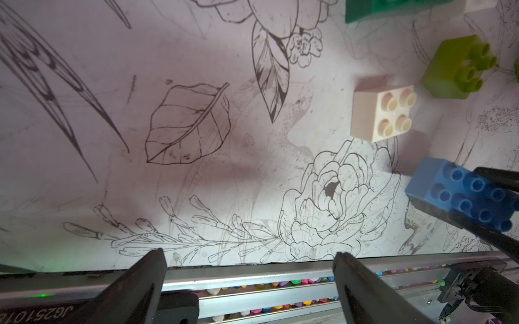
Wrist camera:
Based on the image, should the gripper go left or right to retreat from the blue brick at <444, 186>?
left

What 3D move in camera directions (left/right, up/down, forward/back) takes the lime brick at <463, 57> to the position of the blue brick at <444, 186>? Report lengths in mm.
8 millimeters left; 87 millimeters down; 5 millimeters forward

